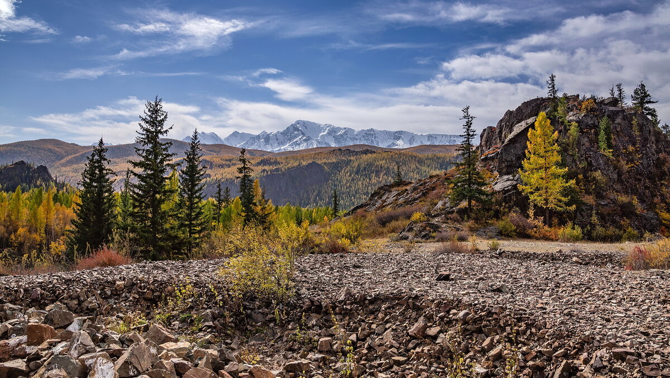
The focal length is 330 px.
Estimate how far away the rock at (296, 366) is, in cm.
503.9
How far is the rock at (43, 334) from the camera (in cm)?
386.9
